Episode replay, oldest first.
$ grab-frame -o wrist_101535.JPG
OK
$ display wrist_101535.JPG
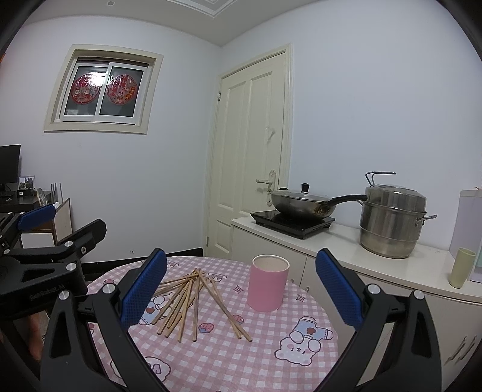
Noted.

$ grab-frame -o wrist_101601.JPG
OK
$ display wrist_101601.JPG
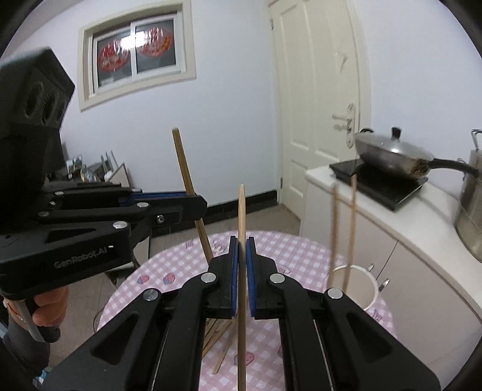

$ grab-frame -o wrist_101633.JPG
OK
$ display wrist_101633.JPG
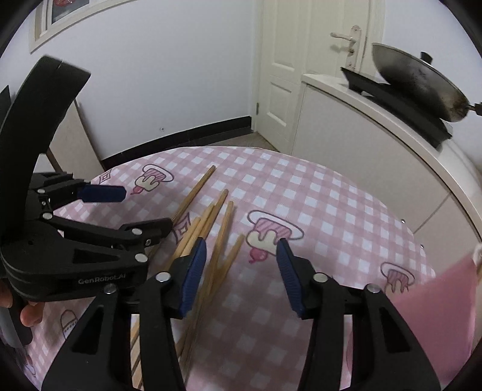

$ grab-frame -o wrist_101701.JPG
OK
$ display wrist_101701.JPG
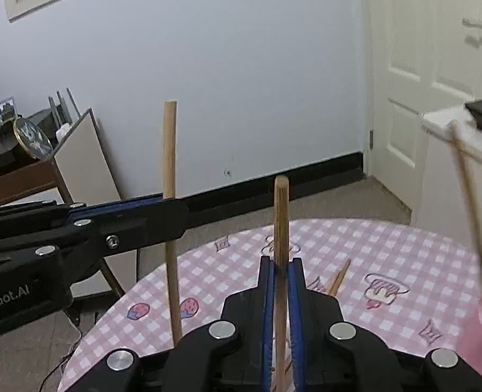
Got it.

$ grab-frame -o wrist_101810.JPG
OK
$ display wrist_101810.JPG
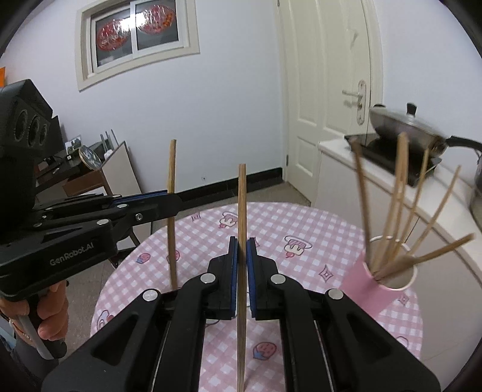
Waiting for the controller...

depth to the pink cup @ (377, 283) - 13 centimetres
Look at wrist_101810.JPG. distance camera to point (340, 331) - 4 centimetres
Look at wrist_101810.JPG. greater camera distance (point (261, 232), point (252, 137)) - Point (252, 137)
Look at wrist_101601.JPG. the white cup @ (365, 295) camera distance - 19 centimetres
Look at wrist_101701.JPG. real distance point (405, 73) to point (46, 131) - 156 centimetres
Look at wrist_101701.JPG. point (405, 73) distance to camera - 124 centimetres
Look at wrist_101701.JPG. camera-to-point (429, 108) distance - 115 centimetres
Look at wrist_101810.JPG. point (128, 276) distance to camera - 28 centimetres
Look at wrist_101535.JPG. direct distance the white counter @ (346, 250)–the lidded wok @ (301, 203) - 26 centimetres
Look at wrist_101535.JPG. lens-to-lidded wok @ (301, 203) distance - 72 centimetres
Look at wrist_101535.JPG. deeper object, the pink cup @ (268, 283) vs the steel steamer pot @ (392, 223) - The steel steamer pot
